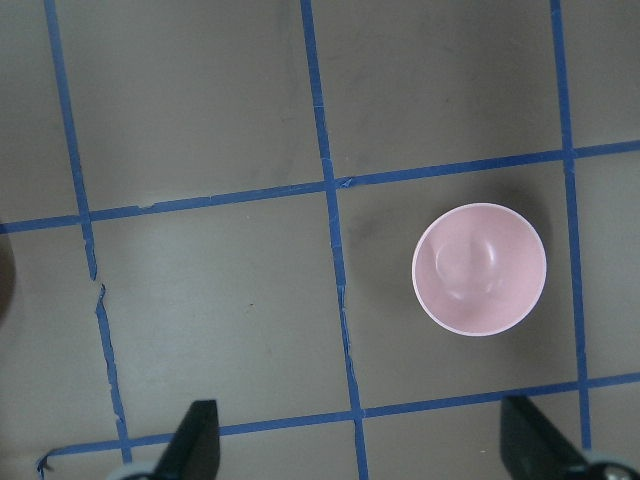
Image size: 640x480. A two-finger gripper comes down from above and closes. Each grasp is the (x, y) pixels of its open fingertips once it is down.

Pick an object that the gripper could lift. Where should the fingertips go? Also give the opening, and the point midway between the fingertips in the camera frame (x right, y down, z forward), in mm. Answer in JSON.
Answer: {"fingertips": [[478, 243], [502, 197]], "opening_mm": 48, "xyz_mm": [159, -20, 437]}

